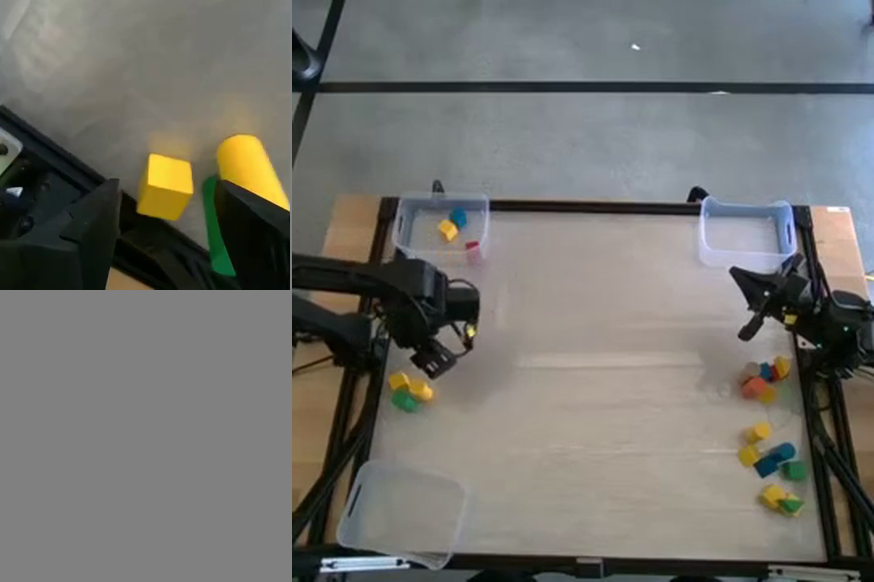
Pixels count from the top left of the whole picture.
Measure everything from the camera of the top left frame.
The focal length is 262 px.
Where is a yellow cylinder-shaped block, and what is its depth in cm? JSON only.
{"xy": [250, 167], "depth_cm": 14.8}
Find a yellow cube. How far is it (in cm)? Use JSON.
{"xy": [167, 185], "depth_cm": 16.6}
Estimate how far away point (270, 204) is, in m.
0.079
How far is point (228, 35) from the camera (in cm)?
13.6
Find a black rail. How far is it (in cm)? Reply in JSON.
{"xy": [37, 153], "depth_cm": 17.5}
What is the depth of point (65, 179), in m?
0.183
